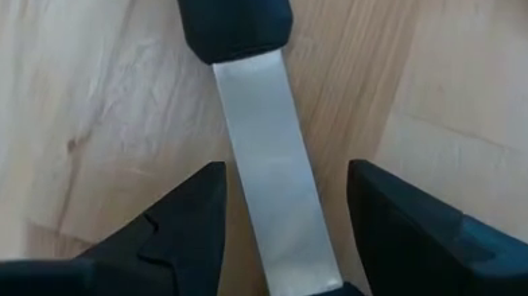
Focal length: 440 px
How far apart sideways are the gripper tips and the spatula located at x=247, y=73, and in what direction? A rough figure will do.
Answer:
left by 1 cm
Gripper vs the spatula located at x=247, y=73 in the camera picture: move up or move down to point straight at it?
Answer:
up
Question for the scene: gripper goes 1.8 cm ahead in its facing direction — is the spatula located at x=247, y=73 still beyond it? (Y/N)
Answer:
N
